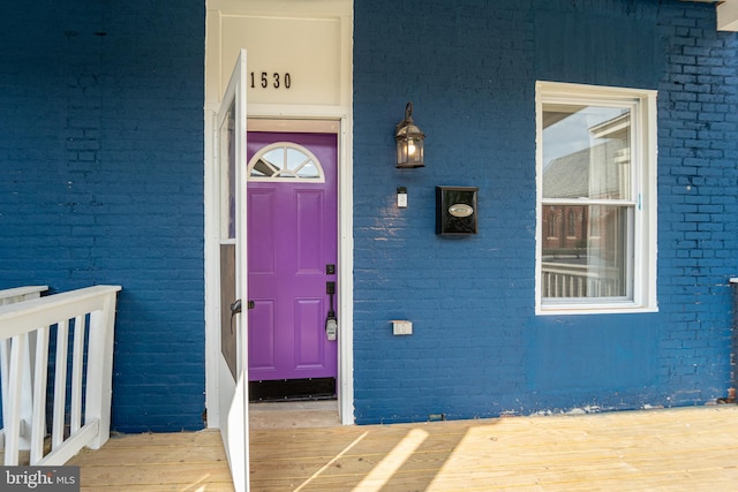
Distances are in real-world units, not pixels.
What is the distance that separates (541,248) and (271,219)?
1.92m

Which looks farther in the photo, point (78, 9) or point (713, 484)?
point (78, 9)

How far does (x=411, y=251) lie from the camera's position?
8.80 feet

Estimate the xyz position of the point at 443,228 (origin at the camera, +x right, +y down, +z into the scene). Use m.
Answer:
(0.48, -0.11, 2.64)

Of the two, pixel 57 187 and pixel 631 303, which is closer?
pixel 57 187

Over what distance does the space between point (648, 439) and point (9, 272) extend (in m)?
3.97

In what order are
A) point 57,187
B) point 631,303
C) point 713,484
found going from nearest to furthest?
point 713,484
point 57,187
point 631,303

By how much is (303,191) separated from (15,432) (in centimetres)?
201

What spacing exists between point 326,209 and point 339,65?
982 millimetres

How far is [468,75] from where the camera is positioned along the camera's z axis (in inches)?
107

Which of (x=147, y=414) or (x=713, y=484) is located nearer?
(x=713, y=484)

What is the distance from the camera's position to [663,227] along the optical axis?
2.89 metres

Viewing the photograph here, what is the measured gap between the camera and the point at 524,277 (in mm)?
2764

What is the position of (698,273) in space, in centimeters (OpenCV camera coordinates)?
(237, 20, 293)

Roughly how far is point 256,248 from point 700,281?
10.6 feet

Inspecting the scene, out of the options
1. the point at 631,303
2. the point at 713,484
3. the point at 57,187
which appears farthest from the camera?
the point at 631,303

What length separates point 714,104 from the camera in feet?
9.67

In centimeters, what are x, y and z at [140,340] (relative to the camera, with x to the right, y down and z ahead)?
(-142, 59, 253)

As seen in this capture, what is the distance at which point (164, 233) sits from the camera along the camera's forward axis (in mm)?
2533

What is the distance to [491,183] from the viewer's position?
8.98ft

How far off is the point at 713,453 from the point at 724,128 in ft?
7.28

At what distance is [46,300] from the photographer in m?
1.94

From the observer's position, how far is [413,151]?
2.51 m
